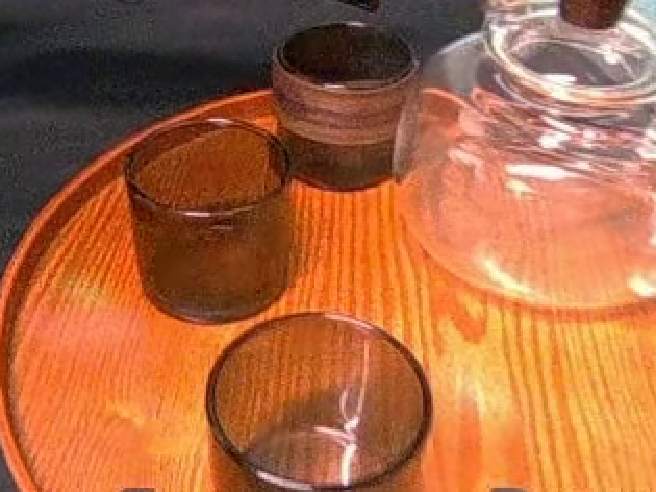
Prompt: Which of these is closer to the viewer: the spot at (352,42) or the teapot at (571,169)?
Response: Should be the teapot at (571,169).

